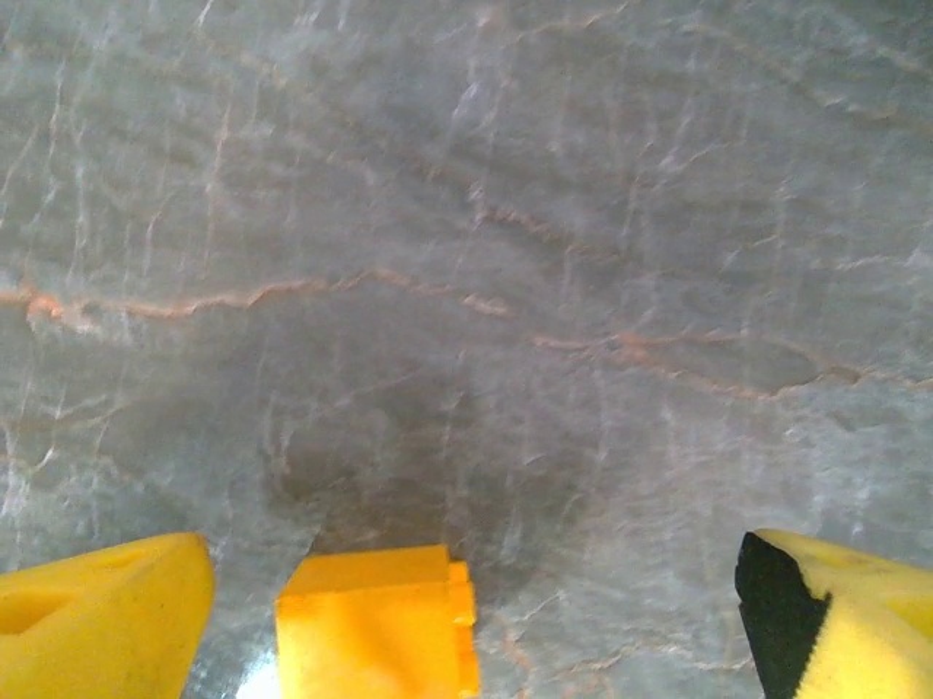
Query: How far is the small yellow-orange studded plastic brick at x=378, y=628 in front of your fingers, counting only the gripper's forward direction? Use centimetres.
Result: 1.5 cm
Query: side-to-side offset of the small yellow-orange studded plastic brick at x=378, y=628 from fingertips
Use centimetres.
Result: left: 1.9 cm
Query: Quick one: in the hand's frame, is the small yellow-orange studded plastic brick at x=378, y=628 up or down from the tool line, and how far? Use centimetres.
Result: down: 3.6 cm
